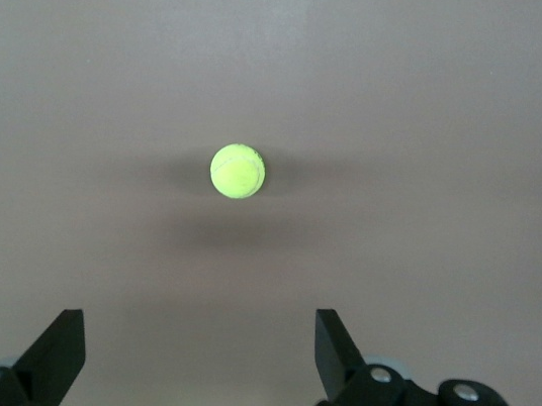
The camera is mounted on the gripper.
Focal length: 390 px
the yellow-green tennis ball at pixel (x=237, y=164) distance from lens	45 cm
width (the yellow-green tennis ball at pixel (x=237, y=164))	6 cm
